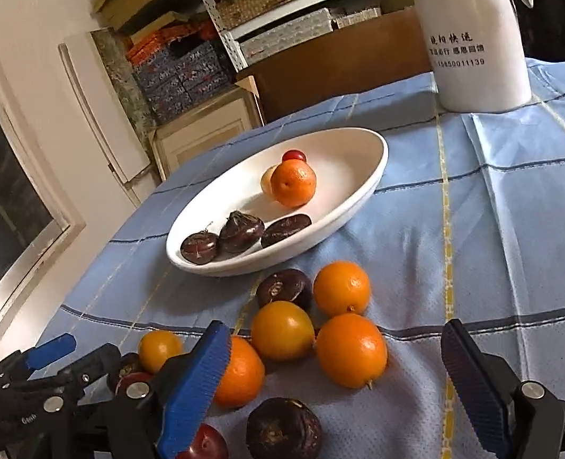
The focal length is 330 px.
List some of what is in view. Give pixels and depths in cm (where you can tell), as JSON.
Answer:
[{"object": "white thermos jug", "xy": [473, 21], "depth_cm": 28.3}, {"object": "white oval plate", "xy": [362, 174]}]

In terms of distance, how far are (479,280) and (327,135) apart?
292 mm

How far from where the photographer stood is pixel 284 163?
0.322 metres

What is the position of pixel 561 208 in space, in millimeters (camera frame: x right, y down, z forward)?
(202, -18, 175)

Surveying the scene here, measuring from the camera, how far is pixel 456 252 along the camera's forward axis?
0.656 ft

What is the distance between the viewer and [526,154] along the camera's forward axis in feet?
0.797

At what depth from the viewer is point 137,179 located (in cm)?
154.9

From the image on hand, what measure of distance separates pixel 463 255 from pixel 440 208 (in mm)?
62

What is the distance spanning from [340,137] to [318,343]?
0.291 metres

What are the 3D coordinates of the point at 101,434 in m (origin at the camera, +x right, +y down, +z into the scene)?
(-0.050, 0.052, 0.064)

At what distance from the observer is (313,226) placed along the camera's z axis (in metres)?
0.235

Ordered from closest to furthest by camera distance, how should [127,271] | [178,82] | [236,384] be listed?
[236,384]
[127,271]
[178,82]

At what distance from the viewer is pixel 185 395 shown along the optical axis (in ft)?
0.265

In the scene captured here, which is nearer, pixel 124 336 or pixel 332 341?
pixel 332 341

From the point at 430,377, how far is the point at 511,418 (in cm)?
9.5

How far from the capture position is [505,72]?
0.985 feet

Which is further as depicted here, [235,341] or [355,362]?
[235,341]

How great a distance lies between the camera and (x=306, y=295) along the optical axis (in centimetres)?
22.5
